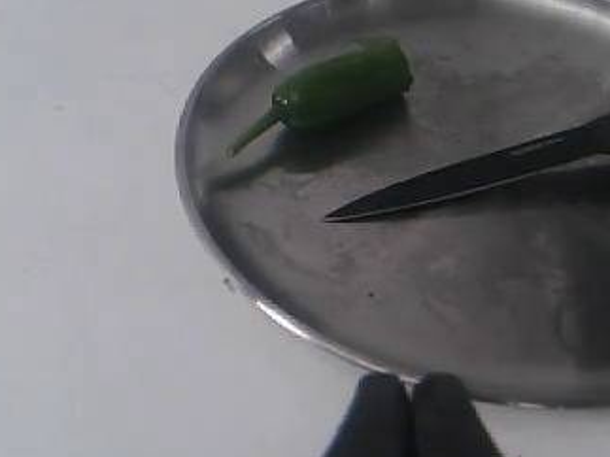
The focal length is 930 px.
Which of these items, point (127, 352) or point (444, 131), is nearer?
point (127, 352)

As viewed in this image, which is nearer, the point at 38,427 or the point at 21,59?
the point at 38,427

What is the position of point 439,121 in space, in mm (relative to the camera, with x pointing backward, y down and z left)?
(-386, -45, -56)

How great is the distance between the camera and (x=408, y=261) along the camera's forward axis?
0.324 metres

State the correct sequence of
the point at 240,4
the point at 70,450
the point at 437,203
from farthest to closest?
the point at 240,4
the point at 437,203
the point at 70,450

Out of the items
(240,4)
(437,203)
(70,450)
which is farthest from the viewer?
(240,4)

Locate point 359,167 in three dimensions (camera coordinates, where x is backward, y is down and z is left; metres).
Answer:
(-0.363, -0.024, -0.021)

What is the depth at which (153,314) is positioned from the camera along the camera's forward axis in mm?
307

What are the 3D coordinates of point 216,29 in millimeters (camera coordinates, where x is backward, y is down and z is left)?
(-447, -95, 42)

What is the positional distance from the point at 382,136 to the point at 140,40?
13.3 cm

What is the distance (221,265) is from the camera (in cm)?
30.8

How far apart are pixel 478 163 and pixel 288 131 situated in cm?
7.9

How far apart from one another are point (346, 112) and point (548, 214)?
9.4cm

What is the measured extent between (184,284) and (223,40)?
16.3 cm

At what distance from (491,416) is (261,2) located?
269 mm

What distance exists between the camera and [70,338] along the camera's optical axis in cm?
30.0

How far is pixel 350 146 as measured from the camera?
0.372 meters

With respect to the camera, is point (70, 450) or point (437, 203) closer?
point (70, 450)

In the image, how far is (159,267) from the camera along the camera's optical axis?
12.75 inches

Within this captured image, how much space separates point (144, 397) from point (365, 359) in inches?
2.60

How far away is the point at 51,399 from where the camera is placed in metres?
0.282

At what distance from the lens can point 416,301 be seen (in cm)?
30.9

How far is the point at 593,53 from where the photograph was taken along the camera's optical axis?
1.398 feet
